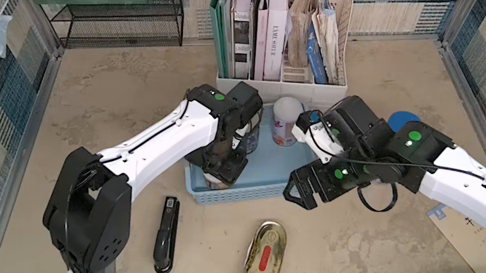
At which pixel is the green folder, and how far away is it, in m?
(221, 6), 0.867 m
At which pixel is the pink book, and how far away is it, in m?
(271, 35), 0.977 m
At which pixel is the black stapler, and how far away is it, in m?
(164, 247), 0.816 m
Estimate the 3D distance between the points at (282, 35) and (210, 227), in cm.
46.5
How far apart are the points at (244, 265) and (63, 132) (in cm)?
56.3
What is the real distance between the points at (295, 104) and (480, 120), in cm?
54.4
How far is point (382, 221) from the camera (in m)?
0.889
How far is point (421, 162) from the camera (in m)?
0.510
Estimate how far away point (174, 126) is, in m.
0.572
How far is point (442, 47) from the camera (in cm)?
124.3
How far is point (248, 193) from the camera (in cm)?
88.2
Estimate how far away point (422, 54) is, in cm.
120.9
